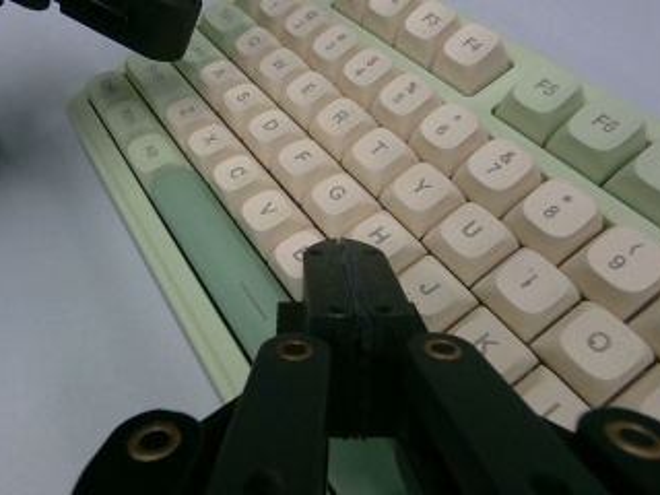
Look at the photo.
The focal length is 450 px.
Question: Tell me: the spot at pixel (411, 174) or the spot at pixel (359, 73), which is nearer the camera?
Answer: spot at pixel (411, 174)

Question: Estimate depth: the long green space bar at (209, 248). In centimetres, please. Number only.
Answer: 12.9

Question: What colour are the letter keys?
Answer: The letter keys are cream-coloured.

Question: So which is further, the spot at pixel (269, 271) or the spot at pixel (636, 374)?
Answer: spot at pixel (269, 271)

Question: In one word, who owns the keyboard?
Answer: Unknown

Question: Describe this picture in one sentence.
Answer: A black robotic gripper is held over a green and cream keyboard resting on a pale surface.

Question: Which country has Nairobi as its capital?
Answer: Nairobi is the capital of Kenya.

